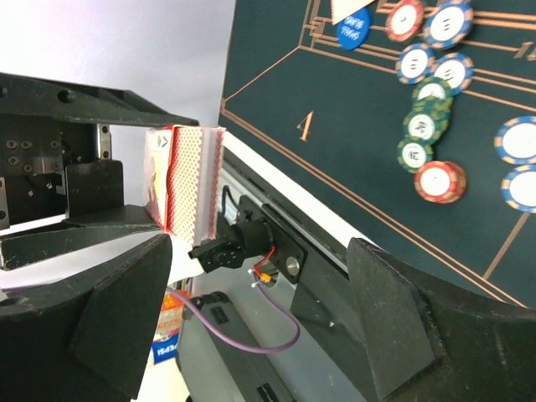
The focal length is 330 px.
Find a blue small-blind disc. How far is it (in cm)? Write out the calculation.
Position in the image: (353, 29)
Edge pixels: (338, 40), (370, 21)
Size in the image = √((370 − 338)² + (40 − 21)²) = 37 px
Actual size ≈ 4.4 cm
Depth = focal length × actual size / size in the image = 330 × 4.4 / 37 = 39.2 cm
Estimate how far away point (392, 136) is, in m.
0.370
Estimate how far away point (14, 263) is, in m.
0.203
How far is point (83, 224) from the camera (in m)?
0.219
